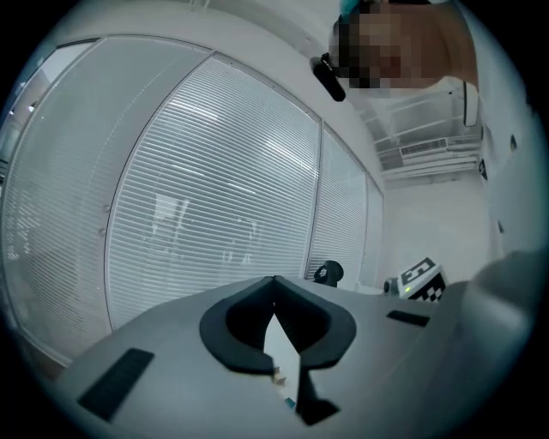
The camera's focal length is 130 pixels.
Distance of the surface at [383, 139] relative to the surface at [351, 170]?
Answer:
188 centimetres
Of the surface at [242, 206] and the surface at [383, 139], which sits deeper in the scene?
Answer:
The surface at [383, 139]
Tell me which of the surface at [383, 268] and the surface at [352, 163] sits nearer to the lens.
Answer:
The surface at [352, 163]
